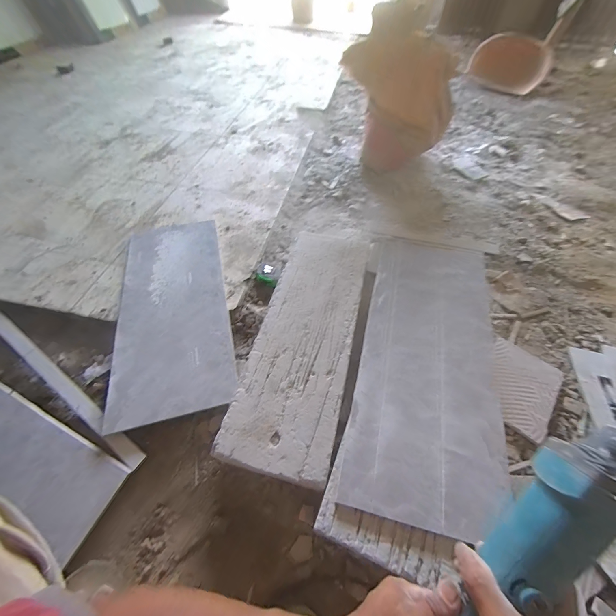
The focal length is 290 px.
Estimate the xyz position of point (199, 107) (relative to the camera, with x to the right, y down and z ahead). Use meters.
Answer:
(-0.546, -1.010, 1.451)

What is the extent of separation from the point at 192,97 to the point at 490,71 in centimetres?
178.7

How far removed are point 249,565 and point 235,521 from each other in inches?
2.65

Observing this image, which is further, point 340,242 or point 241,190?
point 241,190

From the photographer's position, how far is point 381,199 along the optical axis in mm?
1057

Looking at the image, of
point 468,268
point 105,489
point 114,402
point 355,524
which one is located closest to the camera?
point 355,524

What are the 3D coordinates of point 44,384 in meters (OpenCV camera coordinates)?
(-0.602, 0.175, 0.659)

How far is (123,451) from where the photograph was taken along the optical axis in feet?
1.845

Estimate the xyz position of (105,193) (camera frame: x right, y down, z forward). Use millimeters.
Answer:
(-726, -411, 1035)

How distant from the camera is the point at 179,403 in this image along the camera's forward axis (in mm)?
579

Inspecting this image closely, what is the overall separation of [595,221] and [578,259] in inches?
10.79

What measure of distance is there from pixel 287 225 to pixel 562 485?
870 millimetres

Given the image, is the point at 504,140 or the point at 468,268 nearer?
the point at 468,268

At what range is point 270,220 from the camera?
942mm

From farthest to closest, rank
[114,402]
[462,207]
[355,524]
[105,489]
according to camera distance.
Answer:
[462,207], [114,402], [105,489], [355,524]

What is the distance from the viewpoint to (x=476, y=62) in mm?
1832

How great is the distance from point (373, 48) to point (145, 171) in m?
0.879

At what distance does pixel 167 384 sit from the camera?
1.970ft

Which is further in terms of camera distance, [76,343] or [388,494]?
[76,343]

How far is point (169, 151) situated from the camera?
119.8 centimetres

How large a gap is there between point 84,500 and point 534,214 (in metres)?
1.469

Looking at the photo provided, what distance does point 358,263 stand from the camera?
0.722 m

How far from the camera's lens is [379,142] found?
1.057m
